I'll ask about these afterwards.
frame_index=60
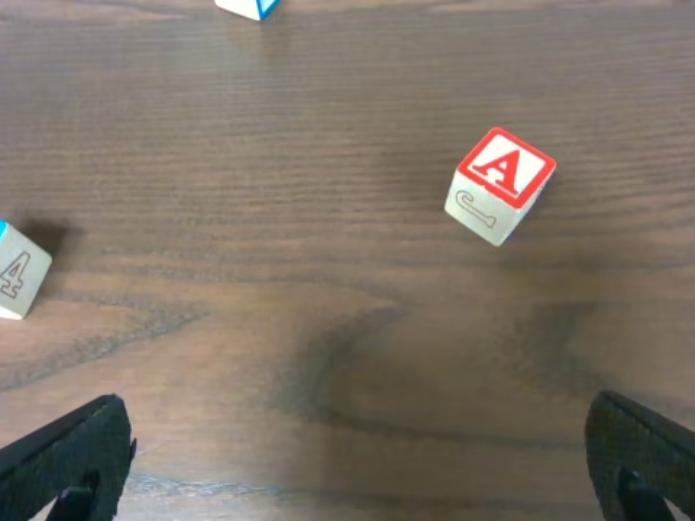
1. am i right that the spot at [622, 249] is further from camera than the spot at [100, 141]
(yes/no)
No.
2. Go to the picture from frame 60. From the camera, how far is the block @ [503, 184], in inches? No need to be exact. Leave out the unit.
7
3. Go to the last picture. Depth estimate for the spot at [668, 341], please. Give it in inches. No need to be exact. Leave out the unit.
7
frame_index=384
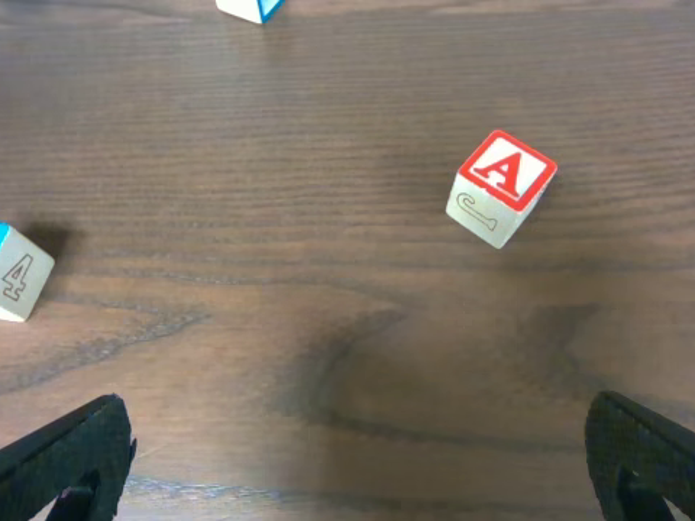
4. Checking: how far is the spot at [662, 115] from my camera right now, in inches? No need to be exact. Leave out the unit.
9
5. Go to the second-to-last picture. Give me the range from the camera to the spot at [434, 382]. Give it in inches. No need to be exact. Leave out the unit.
7
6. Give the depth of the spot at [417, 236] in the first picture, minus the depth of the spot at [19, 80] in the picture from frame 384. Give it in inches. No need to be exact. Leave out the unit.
-2
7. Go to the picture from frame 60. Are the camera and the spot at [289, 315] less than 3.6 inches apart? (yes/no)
No.
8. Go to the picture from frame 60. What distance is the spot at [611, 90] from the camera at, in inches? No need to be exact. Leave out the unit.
9
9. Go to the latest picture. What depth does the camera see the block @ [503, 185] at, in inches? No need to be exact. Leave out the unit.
7
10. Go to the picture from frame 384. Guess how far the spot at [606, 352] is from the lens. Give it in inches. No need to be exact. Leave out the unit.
7
